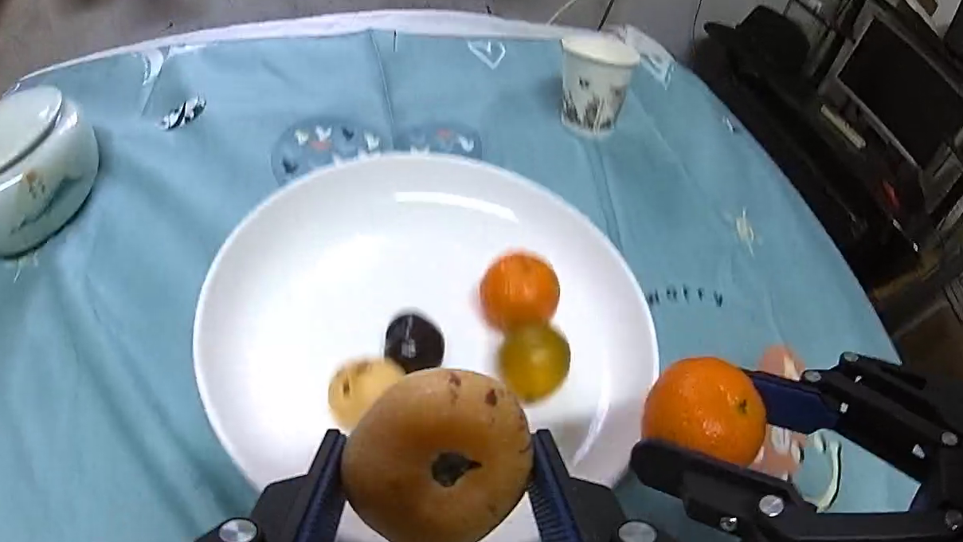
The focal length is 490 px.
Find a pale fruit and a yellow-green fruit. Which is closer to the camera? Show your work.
Pale fruit: pixel (357, 386), depth ≈ 21.8 cm
Yellow-green fruit: pixel (536, 358), depth ≈ 24.1 cm
Comparison: 21.8 < 24.1
Answer: pale fruit
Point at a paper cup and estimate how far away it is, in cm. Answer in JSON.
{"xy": [597, 85], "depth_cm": 37.4}
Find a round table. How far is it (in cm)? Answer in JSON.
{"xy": [38, 384], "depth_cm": 22.1}
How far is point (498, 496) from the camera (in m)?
0.103
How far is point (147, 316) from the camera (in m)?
0.261
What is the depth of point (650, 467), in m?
0.133
